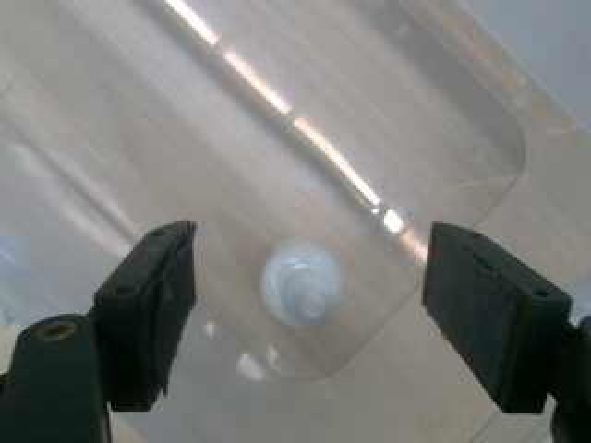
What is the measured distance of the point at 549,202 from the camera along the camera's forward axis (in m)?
0.21

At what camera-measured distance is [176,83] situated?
193 millimetres

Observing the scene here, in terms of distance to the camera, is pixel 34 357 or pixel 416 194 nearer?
pixel 34 357

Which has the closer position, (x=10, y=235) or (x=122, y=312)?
(x=122, y=312)

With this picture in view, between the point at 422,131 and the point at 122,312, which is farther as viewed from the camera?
the point at 422,131

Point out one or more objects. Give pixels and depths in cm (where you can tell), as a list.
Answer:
- small white bottle (301,283)
- box floor (453,111): 20.8 cm

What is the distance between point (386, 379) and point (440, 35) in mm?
177

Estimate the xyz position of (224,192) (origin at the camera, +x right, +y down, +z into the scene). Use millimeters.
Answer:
(-35, -14, 197)

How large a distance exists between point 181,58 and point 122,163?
0.194 ft

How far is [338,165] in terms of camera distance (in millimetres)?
203

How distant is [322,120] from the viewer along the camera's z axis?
0.20m

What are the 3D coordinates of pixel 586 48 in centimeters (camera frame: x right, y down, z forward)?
(14.9, -8.9, 21.4)

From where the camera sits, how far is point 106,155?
191mm

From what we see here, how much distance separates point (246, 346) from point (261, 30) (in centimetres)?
15.7

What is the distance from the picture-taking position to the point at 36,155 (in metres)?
0.19

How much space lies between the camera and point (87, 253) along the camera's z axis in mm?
192

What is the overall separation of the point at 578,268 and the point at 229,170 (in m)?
0.19

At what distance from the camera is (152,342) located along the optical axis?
0.07 meters
